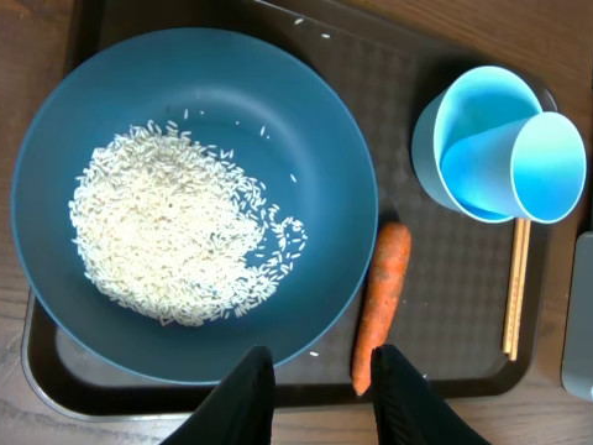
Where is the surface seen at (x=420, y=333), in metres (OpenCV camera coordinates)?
(0.107, 0.095, 0.339)

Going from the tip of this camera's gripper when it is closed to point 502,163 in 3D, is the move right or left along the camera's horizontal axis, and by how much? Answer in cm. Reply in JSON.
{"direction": "right", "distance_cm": 13.1}

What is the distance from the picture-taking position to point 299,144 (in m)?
0.286

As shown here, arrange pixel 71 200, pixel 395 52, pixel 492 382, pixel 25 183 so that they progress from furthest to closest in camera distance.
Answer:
pixel 492 382, pixel 395 52, pixel 71 200, pixel 25 183

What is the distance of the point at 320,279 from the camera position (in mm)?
282

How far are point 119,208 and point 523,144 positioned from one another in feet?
0.940

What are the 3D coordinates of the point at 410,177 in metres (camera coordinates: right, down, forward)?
(0.096, -0.038, 0.330)

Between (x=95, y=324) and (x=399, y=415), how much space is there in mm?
204

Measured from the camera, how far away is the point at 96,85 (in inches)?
8.74

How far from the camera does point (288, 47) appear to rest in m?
0.292

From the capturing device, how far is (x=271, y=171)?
0.286 m

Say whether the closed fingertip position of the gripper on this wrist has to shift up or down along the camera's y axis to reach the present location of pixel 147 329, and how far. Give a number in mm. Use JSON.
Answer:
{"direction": "down", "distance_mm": 31}

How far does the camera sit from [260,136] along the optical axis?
28.3cm

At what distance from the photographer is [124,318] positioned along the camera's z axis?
0.800 ft

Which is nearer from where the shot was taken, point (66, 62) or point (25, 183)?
point (25, 183)

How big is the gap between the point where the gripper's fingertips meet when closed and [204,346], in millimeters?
181

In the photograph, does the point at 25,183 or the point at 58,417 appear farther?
the point at 58,417

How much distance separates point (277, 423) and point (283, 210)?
159mm

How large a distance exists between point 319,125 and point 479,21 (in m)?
0.207

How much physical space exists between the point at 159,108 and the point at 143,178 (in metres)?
0.046

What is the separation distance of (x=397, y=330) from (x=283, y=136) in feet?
0.601

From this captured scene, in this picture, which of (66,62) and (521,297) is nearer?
(66,62)

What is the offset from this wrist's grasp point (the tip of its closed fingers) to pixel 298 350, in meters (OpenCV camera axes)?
(-0.004, 0.046, 0.155)

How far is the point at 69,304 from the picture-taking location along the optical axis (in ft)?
0.717

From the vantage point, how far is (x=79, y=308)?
0.223 m

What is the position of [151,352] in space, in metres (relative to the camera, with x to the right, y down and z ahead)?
(-0.083, 0.075, 0.236)

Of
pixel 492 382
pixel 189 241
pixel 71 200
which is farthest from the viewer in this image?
pixel 492 382
